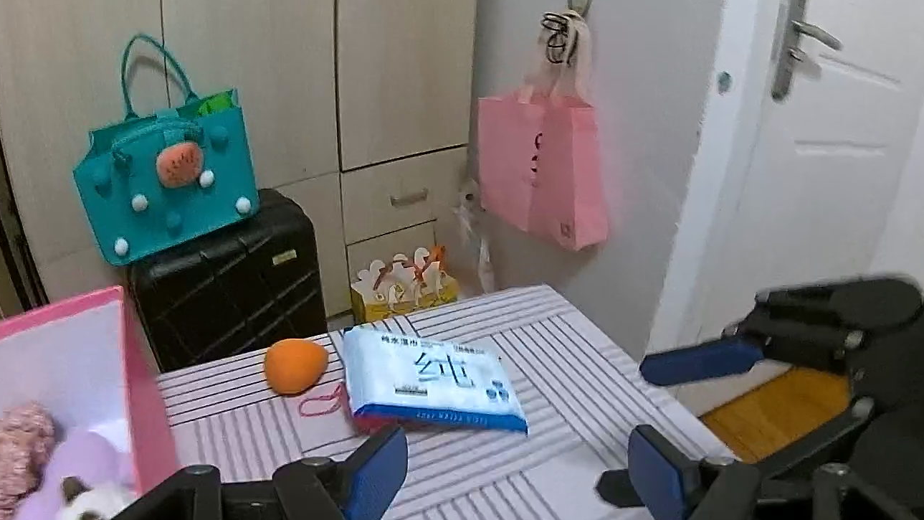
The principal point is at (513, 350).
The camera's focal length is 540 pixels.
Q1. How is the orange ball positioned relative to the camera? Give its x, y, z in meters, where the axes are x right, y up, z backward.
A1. (-0.155, -0.039, -0.359)

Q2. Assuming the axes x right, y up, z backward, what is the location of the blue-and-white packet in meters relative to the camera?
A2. (-0.076, -0.041, -0.337)

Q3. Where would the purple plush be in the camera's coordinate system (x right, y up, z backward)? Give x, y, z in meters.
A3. (-0.267, -0.093, -0.248)

